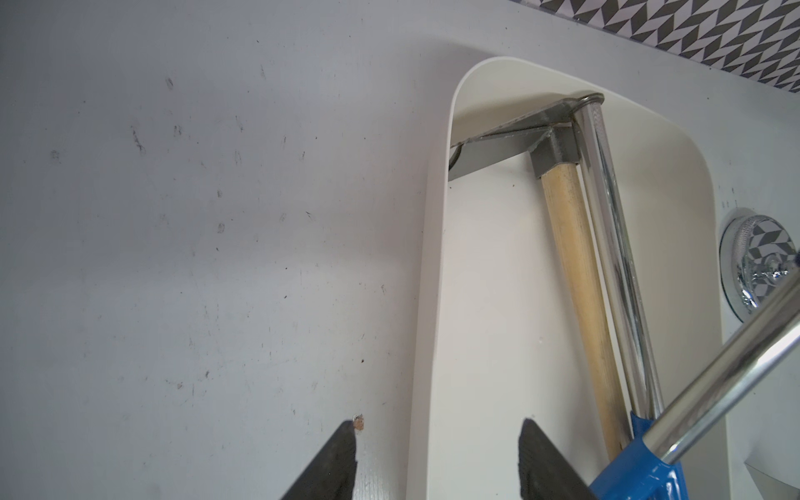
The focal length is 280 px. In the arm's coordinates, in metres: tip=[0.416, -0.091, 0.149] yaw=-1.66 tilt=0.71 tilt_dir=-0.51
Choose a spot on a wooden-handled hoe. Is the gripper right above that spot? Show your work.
Wooden-handled hoe: pixel (580, 282)
Spot straight below the gripper: (357, 356)
Error right in the picture ≈ 0.189 m
Error up in the picture ≈ 0.055 m
Picture right, in the arm's axes = (cos(yaw), sin(yaw)) = (cos(-1.66), sin(-1.66)) = (-0.089, -0.996)
Picture up, in the arm's axes = (-sin(yaw), cos(yaw)) = (0.996, -0.089)
Move = error right · picture right + error up · picture up = 0.189 · (-0.089, -0.996) + 0.055 · (0.996, -0.089) = (0.038, -0.193) m
Goal = tip + move = (0.416, -0.091) + (0.038, -0.193) = (0.454, -0.284) m
Length of the move = √(0.038² + (-0.193)²) = 0.197 m
Lined up (within 0.02 m)? 0.197 ≥ 0.02, so no
